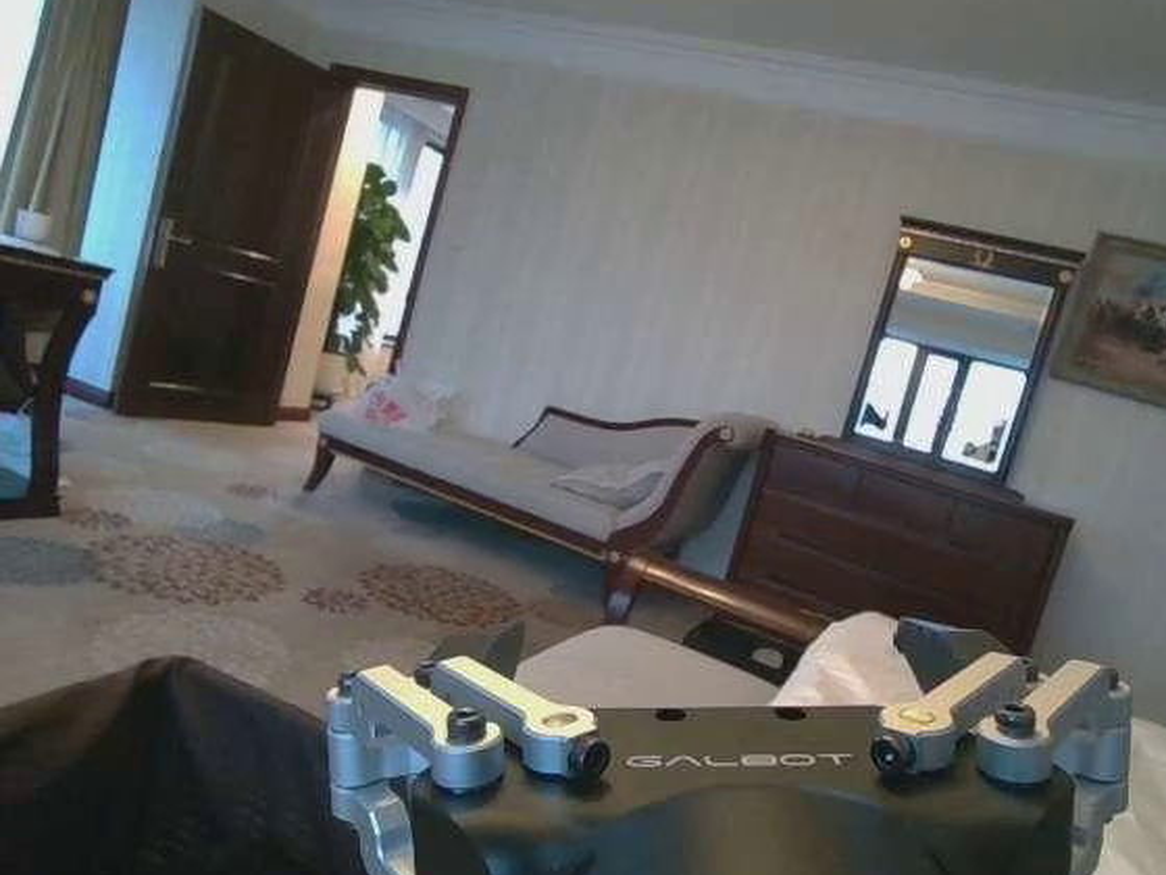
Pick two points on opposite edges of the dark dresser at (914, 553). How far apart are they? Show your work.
Actual span ≈ 117.4 cm
Edge pixels: (747, 504), (1047, 593)
Span in the image = sqrt((1047 - 747)^2 + (593 - 504)^2) = 313 px
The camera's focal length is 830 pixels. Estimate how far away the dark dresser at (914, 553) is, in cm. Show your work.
Distance = focal length * actual span / span in the image = 830 * 117.4 / 313 = 311.3 cm
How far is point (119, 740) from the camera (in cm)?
67.2
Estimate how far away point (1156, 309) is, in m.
3.318
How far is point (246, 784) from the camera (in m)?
0.685
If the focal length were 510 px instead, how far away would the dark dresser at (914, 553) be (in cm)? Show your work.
Distance = focal length * actual span / span in the image = 510 * 117.4 / 313 = 191.3 cm
